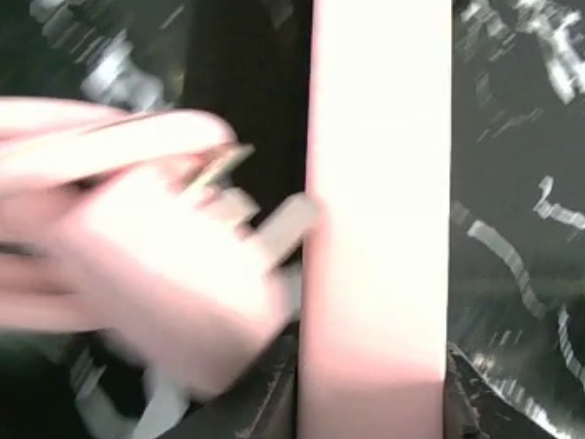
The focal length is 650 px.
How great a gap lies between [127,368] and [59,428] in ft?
0.060

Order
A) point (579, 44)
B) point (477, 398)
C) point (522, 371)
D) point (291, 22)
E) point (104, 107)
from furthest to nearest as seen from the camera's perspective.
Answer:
point (579, 44) > point (522, 371) > point (291, 22) > point (104, 107) > point (477, 398)

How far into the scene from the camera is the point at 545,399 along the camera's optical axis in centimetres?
21.0

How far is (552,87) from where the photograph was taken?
22.2 centimetres

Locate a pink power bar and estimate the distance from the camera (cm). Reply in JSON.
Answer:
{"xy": [378, 207], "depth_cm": 11.6}

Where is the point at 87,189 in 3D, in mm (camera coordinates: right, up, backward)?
(-30, 4, -101)

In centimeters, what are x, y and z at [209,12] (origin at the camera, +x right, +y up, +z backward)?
(-1.9, 4.9, -16.6)

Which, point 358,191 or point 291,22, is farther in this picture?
point 291,22

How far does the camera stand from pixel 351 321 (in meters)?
0.114

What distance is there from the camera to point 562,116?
22.4 centimetres

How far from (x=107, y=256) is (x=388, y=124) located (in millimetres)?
53

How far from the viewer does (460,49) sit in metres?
0.203

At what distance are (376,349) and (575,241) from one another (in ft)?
0.458

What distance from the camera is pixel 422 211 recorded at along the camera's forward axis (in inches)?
4.58

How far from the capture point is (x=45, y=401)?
5.56 inches

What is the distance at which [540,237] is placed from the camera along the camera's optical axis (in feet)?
0.702

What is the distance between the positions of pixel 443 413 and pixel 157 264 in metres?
0.056

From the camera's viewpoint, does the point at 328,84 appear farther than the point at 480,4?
No
